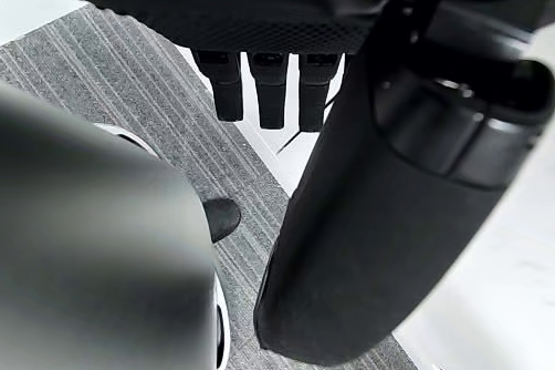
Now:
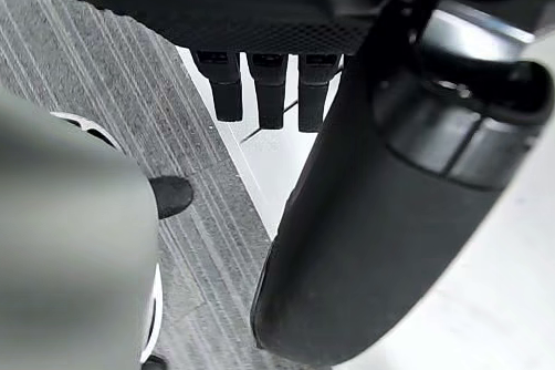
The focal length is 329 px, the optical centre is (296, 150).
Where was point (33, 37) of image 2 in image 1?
[67, 94]
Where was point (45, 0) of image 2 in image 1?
[71, 58]
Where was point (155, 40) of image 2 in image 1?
[176, 72]
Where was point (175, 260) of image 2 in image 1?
[236, 280]
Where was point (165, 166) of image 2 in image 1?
[209, 191]
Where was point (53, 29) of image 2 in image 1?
[83, 83]
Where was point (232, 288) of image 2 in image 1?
hidden
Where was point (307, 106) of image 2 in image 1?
on the gripper
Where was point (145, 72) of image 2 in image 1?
[173, 105]
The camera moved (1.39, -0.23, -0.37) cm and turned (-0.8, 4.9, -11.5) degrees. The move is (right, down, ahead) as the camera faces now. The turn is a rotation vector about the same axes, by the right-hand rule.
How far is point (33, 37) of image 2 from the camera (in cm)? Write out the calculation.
In image 1: (67, 94)
Lens distortion: small
With the camera's turn undone = (67, 94) rotated by (0.8, -4.9, 11.5) degrees = (40, 35)
Shift in x = 40 − 33 = 7 px, too small to triangulate
Depth by eye ≈ 53.1 cm
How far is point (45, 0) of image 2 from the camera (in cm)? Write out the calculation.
In image 1: (71, 58)
Lens distortion: small
With the camera's turn undone = (71, 58) rotated by (0.8, -4.9, 11.5) degrees = (52, -2)
Shift in x = 52 − 45 = 7 px, too small to triangulate
Depth by eye ≈ 54.3 cm
